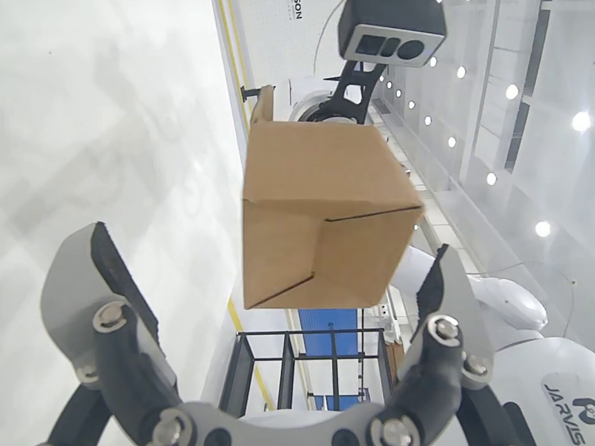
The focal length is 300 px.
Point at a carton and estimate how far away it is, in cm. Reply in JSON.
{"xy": [322, 209], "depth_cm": 12.8}
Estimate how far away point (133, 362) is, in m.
0.066
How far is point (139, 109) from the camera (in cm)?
29.4
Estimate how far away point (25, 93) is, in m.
0.172
